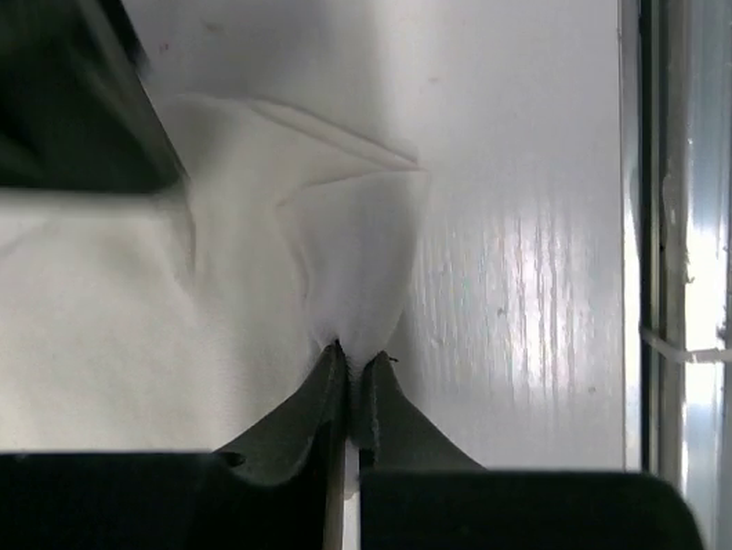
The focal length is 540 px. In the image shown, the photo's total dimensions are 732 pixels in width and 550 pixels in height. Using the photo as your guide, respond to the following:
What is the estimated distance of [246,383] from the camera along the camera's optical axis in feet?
0.546

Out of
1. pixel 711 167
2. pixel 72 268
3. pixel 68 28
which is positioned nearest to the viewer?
pixel 68 28

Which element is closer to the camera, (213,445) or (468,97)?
(468,97)

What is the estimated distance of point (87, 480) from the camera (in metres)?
0.033

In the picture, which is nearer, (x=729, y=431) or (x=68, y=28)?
(x=68, y=28)

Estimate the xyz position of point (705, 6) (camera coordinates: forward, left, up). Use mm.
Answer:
(138, -88, 69)

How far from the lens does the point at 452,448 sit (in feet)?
0.267

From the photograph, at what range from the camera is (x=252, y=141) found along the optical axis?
0.153 meters

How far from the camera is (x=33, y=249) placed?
0.166 metres

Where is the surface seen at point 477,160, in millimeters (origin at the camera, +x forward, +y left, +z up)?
(151, -31, 32)

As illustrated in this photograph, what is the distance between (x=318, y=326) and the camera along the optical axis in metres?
0.158

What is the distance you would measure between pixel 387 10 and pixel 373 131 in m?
0.032

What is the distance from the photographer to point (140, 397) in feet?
0.558

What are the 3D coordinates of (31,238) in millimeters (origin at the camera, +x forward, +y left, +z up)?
(165, 101, 11)

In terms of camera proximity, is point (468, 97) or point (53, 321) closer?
point (468, 97)

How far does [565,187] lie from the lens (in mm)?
150

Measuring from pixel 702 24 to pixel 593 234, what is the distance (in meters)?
0.060

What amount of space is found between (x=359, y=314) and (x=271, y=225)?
0.036 m

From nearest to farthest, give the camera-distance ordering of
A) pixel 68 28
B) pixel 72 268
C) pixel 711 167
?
pixel 68 28
pixel 711 167
pixel 72 268

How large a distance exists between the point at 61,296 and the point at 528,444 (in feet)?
0.493

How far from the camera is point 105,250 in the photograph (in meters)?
0.164

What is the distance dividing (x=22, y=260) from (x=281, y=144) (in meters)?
0.088

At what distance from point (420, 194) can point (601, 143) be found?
0.051 meters
